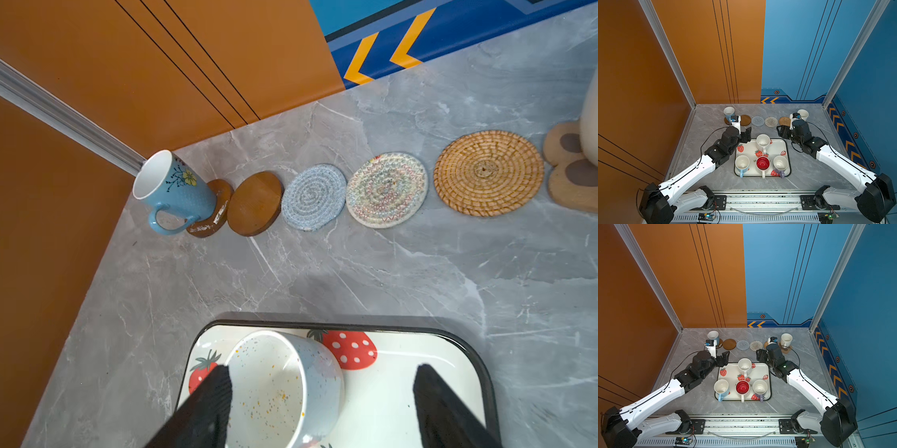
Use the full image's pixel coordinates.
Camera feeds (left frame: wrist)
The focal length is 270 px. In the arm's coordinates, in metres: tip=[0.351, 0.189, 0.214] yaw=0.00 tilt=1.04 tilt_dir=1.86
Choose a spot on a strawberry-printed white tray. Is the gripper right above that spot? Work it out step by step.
Strawberry-printed white tray: pixel (365, 332)
Going straight down, the gripper lands at: (418, 381)
Offset right in the image ≈ -0.043 m
Offset up in the image ≈ 0.042 m
Image right, in the arm's axes = (cos(yaw), sin(yaw)) = (cos(0.00), sin(0.00)) = (1.000, 0.000)
Image up, in the arm's axes = (-sin(yaw), cos(yaw)) = (0.000, 1.000)
Move = offset right · image right + offset up · image up = -0.043 · (1.000, 0.000) + 0.042 · (0.000, 1.000) = (-0.043, 0.042) m
New position = tip + move = (0.351, 0.189) + (-0.043, 0.042) = (0.308, 0.231) m
Distance to move = √((-0.043)² + 0.042²) = 0.060 m
Lined up (within 0.02 m)? 0.060 ≥ 0.02, so no
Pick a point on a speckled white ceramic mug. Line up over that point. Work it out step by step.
Speckled white ceramic mug: pixel (276, 391)
Going straight down, the gripper lands at: (418, 381)
Offset right in the image ≈ -0.145 m
Offset up in the image ≈ -0.007 m
Image right, in the arm's axes = (cos(yaw), sin(yaw)) = (cos(0.00), sin(0.00)) = (1.000, 0.000)
Image up, in the arm's axes = (-sin(yaw), cos(yaw)) = (0.000, 1.000)
Move = offset right · image right + offset up · image up = -0.145 · (1.000, 0.000) + (-0.007) · (0.000, 1.000) = (-0.145, -0.007) m
New position = tip + move = (0.351, 0.189) + (-0.145, -0.007) = (0.206, 0.182) m
Distance to move = √((-0.145)² + (-0.007)²) = 0.145 m
Lined up to begin with (within 0.02 m)? 0.145 ≥ 0.02, so no
